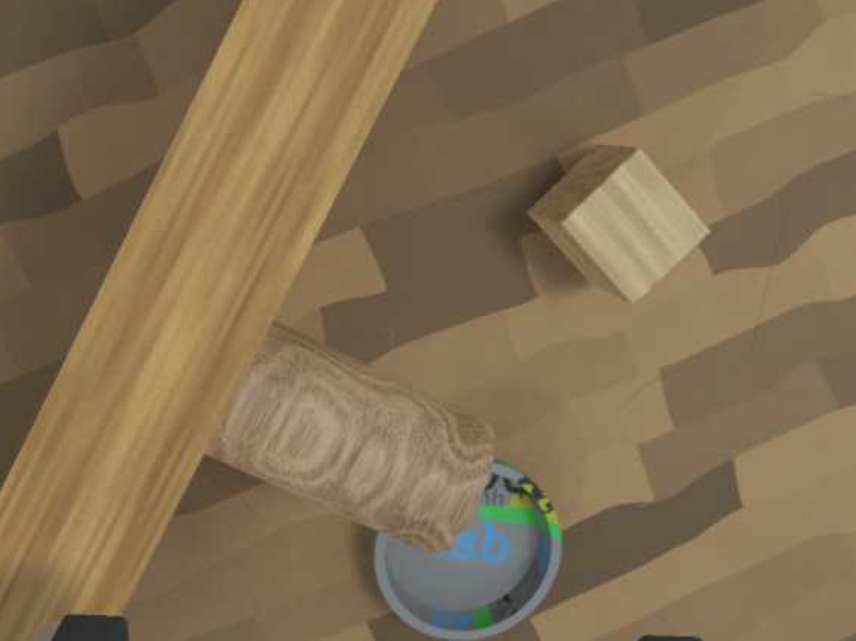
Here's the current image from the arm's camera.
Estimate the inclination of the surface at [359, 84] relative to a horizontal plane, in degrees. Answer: about 0°
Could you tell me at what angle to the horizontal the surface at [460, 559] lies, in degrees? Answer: about 0°
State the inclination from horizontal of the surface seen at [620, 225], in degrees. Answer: about 0°
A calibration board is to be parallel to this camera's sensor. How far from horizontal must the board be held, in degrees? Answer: about 15°
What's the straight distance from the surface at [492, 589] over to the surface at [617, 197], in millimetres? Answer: about 117 mm
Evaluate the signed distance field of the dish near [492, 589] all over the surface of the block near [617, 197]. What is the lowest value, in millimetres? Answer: about 53 mm
